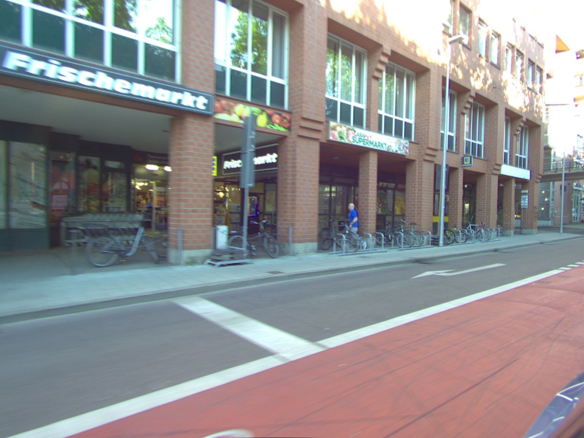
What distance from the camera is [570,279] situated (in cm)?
891

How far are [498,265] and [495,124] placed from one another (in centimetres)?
1280

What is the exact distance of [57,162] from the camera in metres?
11.3

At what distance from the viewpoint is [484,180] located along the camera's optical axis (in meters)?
21.3

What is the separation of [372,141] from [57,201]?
11.1 m

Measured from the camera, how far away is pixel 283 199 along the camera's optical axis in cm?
1160

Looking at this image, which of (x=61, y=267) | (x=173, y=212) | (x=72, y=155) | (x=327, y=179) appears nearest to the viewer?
(x=61, y=267)

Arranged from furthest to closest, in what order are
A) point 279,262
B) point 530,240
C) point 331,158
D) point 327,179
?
1. point 530,240
2. point 327,179
3. point 331,158
4. point 279,262

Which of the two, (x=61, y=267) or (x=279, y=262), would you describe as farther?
(x=279, y=262)

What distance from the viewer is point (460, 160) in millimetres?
18886

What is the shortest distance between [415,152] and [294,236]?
311 inches

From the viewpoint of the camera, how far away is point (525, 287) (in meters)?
7.90

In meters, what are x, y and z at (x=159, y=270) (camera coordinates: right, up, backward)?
(-3.03, -1.12, -8.14)

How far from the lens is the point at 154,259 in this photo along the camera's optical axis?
950 centimetres

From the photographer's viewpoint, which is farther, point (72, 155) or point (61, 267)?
point (72, 155)

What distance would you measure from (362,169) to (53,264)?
10711 millimetres

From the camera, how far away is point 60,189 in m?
11.4

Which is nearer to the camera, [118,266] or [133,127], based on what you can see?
[118,266]

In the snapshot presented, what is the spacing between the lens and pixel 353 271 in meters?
9.63

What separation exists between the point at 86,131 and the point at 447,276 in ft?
36.9

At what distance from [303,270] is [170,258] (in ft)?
11.3

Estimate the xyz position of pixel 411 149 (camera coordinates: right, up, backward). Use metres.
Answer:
(5.15, 2.91, -15.88)

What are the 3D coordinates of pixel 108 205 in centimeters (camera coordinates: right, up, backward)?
(-685, 47, -1323)
